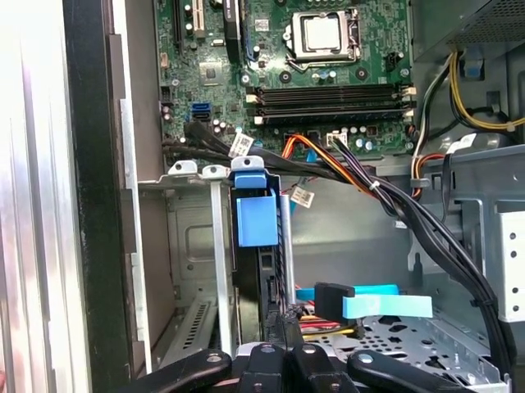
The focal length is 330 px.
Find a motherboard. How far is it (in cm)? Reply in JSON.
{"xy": [267, 70], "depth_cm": 31.2}
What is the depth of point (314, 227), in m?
0.335
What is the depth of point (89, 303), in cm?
15.3
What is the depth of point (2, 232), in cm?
32.1
